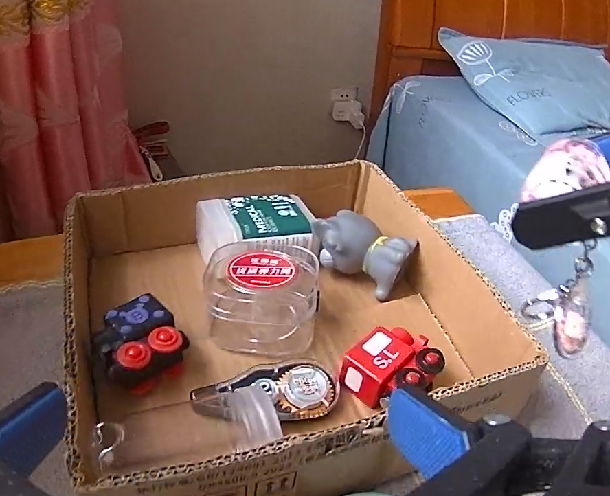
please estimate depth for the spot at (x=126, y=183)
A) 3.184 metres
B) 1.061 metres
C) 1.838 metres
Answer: B
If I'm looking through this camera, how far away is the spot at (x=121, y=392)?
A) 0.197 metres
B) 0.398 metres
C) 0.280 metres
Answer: C
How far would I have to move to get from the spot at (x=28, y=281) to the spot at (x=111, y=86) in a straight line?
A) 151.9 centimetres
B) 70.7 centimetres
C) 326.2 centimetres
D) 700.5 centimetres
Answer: B
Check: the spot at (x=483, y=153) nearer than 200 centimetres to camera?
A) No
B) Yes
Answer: B
